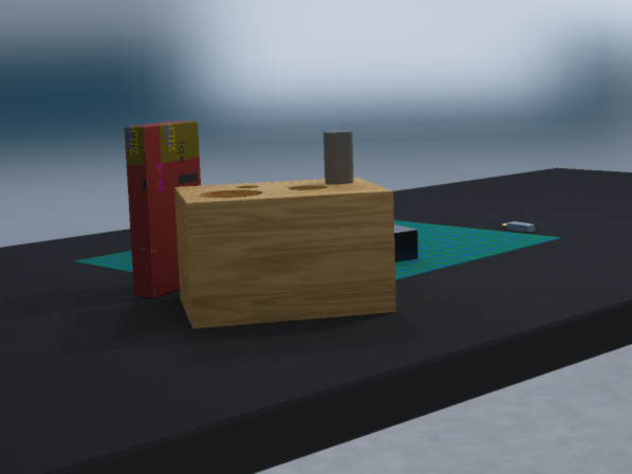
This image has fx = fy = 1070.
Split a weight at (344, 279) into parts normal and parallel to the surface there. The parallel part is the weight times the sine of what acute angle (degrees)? 90°
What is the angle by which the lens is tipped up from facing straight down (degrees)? 81°
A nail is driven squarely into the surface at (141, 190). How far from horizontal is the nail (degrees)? 0°
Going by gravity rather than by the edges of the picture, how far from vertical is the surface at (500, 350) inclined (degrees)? 0°
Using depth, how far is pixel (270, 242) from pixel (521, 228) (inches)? 15 in
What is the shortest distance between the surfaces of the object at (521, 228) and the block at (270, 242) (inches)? 10 in
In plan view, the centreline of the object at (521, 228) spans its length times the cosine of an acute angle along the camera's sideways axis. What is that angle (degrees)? 53°
